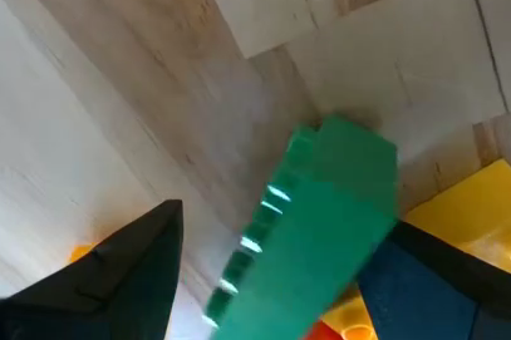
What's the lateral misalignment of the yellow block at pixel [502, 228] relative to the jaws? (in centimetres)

5.5 right

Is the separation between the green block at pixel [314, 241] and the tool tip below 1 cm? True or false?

false

